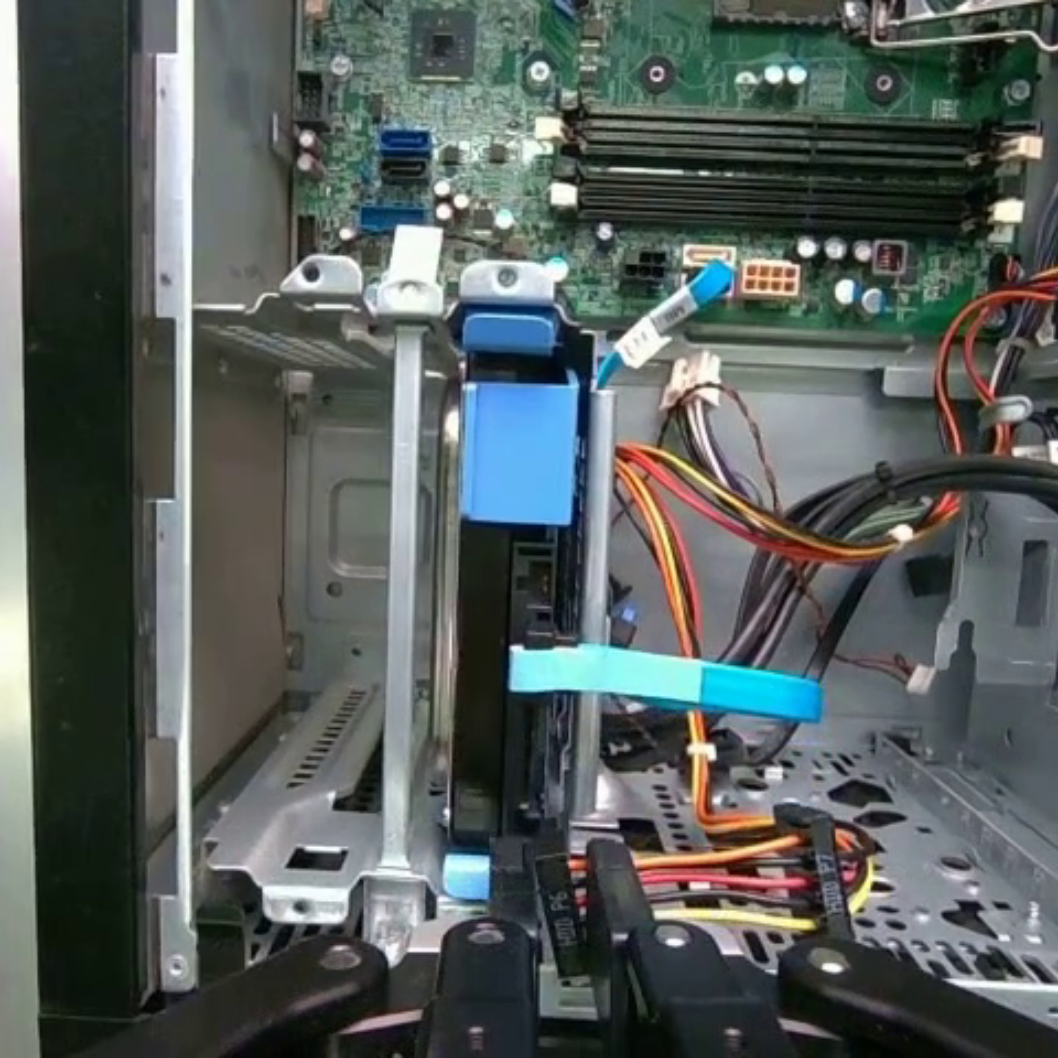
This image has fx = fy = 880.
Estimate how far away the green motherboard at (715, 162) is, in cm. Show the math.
Physical size ≈ 23.4 cm
Endpoints: (301, 151), (1022, 171)
Size in pixels = sqrt((1022 - 301)^2 + (171 - 151)^2) = 721 px
Depth = focal length * physical size / size in pixels = 880 * 23.4 / 721 = 28.6 cm
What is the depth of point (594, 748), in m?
0.18
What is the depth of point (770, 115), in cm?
28.4
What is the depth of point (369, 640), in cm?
32.5
